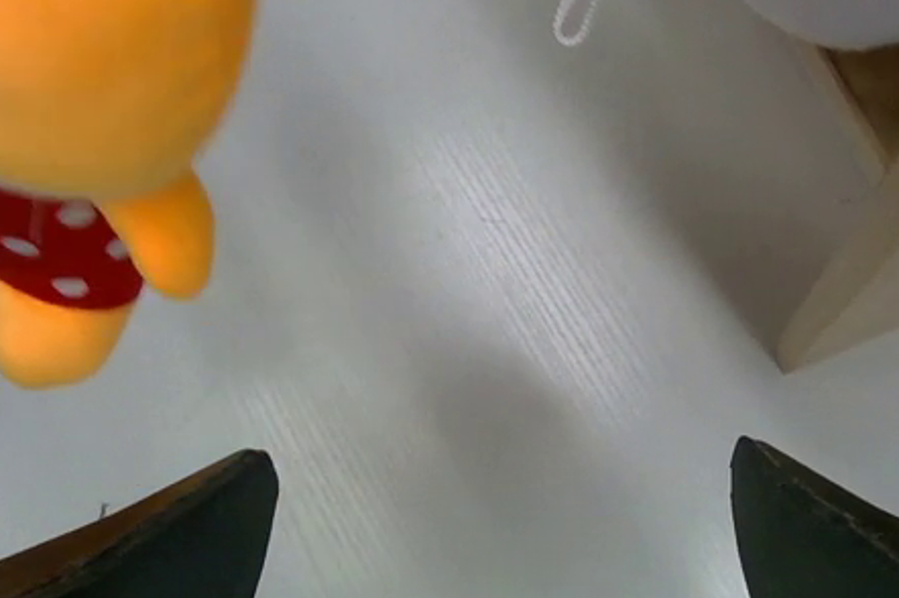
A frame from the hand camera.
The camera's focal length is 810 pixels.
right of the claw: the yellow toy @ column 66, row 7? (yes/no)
No.
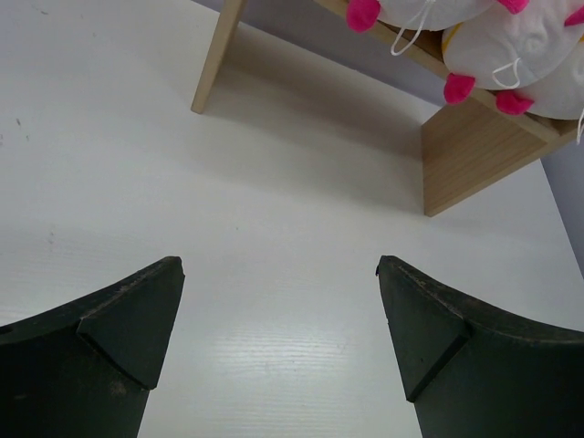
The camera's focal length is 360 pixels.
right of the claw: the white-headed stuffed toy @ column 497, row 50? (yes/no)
Yes.
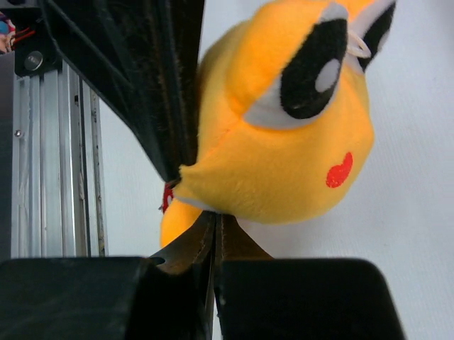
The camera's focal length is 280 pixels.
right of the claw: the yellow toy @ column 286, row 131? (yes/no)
Yes.
